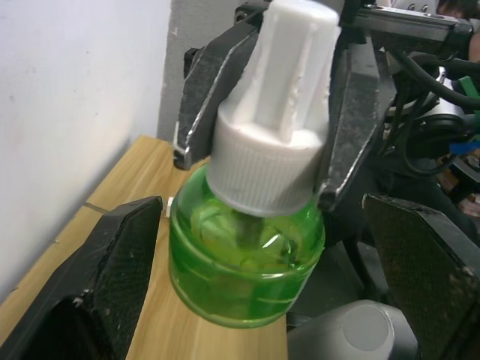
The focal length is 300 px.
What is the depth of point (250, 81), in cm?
6.5
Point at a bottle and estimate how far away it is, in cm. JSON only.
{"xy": [247, 232], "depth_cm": 8.0}
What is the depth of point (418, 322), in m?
0.070
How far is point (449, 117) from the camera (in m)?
0.230
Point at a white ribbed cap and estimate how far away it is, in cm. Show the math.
Position in the image: (272, 121)
Endpoints: (226, 98), (327, 116)
Span in the image = sqrt((327 - 226)^2 + (116 - 98)^2) = 103 px
True span: about 2.4 cm
Distance = focal length * true span / span in the image = 300 * 2.4 / 103 = 7.0 cm
